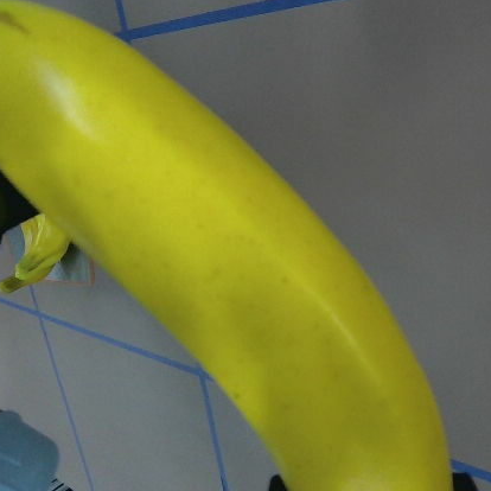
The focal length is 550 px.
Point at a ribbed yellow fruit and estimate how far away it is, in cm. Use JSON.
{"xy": [154, 187], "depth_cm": 10.0}
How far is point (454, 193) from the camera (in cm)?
39.8
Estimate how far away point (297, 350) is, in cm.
10.2
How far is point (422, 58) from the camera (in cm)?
38.0
